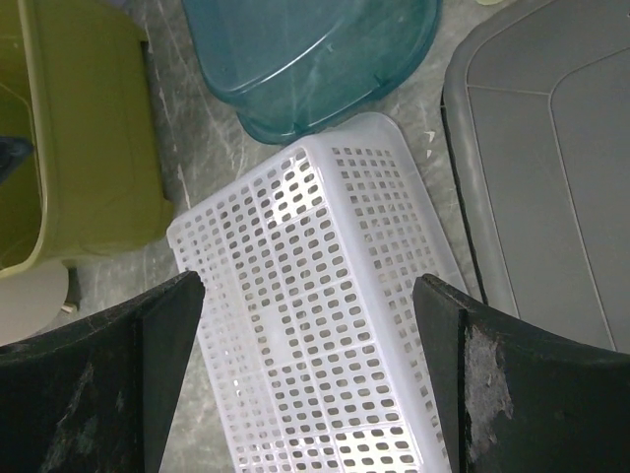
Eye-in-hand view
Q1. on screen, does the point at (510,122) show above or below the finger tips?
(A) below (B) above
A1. B

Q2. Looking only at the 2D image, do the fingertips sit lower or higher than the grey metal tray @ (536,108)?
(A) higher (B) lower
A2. B

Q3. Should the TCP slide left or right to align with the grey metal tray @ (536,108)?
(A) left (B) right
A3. B

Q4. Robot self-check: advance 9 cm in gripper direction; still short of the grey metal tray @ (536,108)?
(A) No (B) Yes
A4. B

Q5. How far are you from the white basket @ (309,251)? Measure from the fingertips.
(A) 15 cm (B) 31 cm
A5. A

